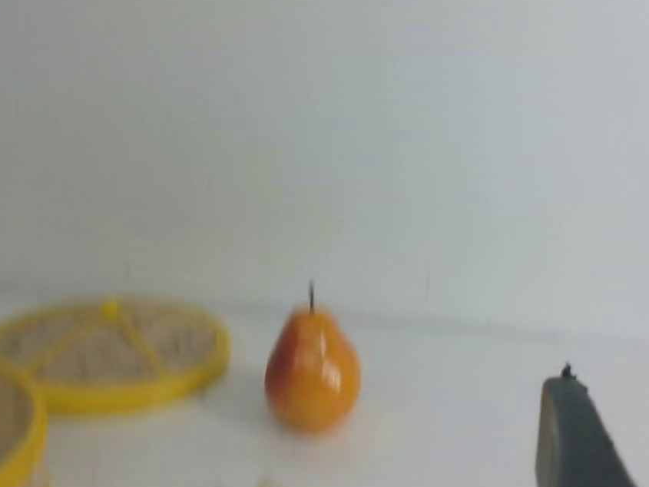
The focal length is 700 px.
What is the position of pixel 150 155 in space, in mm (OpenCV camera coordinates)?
(-188, -95, 773)

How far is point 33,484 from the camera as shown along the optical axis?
400 millimetres

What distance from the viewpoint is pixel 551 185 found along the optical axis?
0.752 metres

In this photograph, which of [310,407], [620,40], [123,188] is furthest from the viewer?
[123,188]

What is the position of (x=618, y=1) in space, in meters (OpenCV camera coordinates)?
(0.292, -0.241, 0.684)

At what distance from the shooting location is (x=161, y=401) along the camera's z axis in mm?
574

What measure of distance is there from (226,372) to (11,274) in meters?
0.333

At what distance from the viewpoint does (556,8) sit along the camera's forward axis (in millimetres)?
694

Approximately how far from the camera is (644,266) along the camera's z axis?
76.7 cm

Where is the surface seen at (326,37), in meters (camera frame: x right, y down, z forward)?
(0.003, -0.212, 0.723)

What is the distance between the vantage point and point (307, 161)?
2.512 ft

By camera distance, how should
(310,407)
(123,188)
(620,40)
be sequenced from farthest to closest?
(123,188) → (620,40) → (310,407)

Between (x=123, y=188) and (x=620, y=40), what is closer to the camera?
(x=620, y=40)

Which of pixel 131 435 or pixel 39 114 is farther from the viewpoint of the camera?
pixel 39 114

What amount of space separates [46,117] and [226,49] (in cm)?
20.7

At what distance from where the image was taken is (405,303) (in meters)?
0.809

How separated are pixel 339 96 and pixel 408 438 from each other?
370mm

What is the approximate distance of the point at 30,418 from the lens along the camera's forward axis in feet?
1.429

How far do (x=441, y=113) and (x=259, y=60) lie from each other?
0.198 meters

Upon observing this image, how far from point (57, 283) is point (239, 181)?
0.240 meters

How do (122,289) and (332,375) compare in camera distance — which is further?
(122,289)

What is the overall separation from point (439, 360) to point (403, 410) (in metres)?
0.117

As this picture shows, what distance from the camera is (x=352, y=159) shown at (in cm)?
76.2
